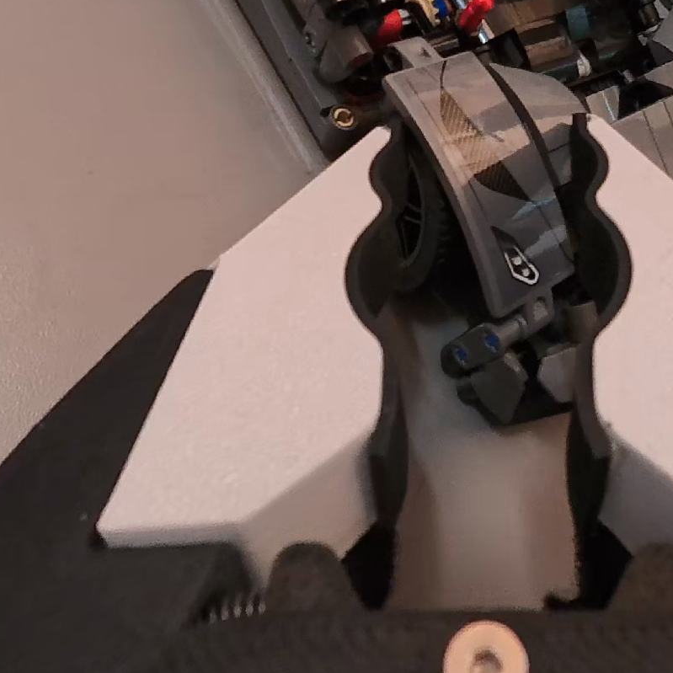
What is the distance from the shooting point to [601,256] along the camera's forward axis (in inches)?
3.71

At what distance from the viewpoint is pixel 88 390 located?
8.7cm

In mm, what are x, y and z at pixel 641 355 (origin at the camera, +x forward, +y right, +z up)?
(76, 36, -2)

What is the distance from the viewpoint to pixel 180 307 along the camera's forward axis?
0.094 m

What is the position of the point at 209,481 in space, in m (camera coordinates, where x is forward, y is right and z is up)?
(0.075, -0.011, -0.013)

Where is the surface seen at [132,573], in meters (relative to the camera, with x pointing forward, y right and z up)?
(0.070, -0.016, -0.019)

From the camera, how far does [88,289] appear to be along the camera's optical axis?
0.527ft

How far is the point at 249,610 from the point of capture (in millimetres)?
76

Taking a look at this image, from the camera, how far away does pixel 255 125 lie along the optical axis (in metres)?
0.178

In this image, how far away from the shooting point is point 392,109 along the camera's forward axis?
0.145 meters

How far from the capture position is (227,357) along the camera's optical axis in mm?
86

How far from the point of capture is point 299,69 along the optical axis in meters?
0.163
